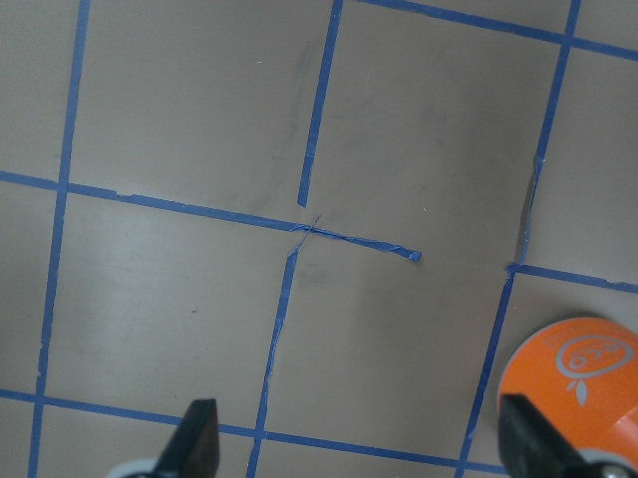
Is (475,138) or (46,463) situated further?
(46,463)

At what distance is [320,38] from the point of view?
45.7 centimetres

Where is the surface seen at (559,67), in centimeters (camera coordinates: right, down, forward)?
(24.3, -17.6, 46.7)

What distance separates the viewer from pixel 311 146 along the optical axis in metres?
0.473

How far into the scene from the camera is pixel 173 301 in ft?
1.620

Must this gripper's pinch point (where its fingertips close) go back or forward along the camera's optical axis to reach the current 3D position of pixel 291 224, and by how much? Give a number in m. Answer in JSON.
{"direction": "forward", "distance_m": 0.325}

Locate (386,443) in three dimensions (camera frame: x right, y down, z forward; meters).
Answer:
(0.075, 0.231, 0.526)

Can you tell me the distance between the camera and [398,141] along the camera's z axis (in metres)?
0.474

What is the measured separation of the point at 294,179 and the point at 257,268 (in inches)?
4.00

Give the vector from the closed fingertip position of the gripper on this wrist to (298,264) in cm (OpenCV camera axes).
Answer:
(-3.5, -3.2, 33.1)

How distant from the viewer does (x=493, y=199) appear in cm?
48.7

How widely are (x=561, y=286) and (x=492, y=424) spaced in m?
0.175

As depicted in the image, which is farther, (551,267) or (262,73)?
(551,267)

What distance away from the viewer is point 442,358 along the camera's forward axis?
0.513 meters

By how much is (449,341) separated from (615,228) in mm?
215

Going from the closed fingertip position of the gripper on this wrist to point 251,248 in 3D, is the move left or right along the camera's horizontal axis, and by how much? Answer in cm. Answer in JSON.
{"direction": "left", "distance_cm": 8.4}

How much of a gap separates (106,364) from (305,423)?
0.748ft

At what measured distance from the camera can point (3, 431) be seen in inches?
20.13

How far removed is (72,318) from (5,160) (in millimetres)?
175

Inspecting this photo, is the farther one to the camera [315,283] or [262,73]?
[315,283]

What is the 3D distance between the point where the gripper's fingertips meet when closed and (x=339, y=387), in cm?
36.9

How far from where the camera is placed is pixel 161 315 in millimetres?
496

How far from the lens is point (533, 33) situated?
46.1 centimetres

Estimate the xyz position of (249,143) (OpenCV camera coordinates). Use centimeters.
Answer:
(-7.2, -9.8, 47.1)

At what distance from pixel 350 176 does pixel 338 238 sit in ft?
0.216
